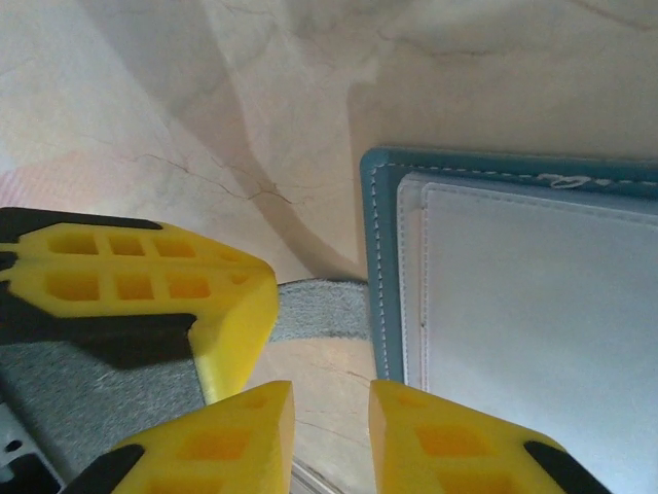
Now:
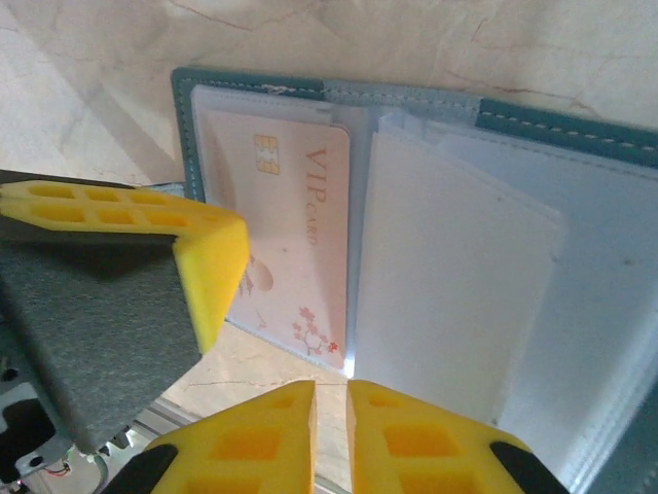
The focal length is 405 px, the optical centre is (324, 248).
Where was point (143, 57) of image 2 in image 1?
[359, 27]
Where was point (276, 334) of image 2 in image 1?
hidden
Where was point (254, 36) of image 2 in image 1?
[644, 40]
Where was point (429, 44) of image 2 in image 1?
out of view
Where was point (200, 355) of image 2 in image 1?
moved
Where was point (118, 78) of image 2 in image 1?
[297, 50]
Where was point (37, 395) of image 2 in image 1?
moved
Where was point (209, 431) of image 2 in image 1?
on the gripper
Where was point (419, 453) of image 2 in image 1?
on the gripper
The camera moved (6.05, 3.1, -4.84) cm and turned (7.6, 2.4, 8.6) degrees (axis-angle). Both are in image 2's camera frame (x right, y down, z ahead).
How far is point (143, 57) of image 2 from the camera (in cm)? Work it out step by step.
In image 1: (359, 27)
Lens distortion: small
With the camera's turn undone = (359, 27) rotated by (-7.6, -2.4, -8.6) degrees = (313, 91)
Disparity in x = 313 − 143 = 170 px
Pixels from centre = 313 − 324 = -11 px
Depth = (focal length × move right − pixels from centre × move ahead) ÷ disparity = (405 × 6.05 − (-11) × (-4.84)) ÷ 170 = (2450.25 − 53.24) ÷ 170 = 2397.01 ÷ 170 = 14.1 cm
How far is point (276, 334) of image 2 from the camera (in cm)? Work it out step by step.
In image 1: hidden, so can't triangulate
Estimated depth ≈ 16.8 cm
